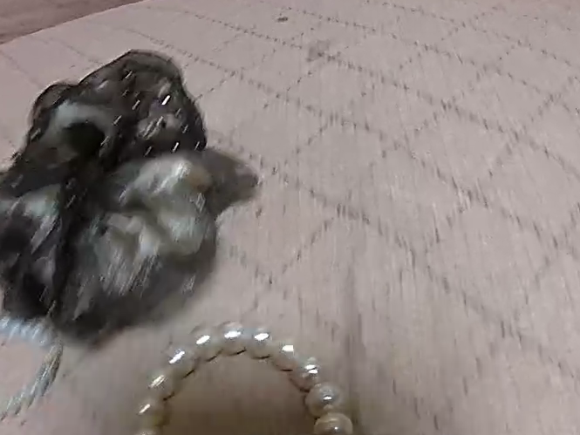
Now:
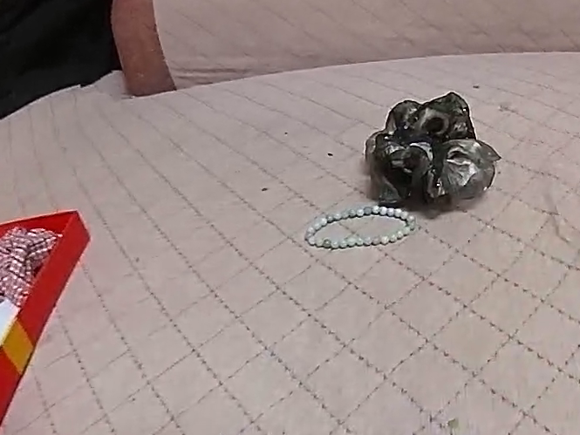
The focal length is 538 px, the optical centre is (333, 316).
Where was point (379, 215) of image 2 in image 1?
[8, 341]
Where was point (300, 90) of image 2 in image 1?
[31, 60]
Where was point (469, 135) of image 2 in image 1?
[177, 142]
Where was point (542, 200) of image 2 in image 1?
[337, 293]
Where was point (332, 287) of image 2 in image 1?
out of view
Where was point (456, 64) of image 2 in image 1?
out of view
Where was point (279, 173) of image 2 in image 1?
out of view
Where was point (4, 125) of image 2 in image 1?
out of view
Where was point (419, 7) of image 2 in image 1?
out of view
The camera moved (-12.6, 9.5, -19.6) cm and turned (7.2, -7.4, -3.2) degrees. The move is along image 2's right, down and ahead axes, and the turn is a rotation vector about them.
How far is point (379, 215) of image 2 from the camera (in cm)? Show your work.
In image 1: (8, 341)
Lens distortion: too large to triangulate
Estimated depth ~ 37.5 cm
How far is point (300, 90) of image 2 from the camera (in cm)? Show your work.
In image 1: (31, 60)
Lens distortion: too large to triangulate
Estimated depth ~ 54.5 cm
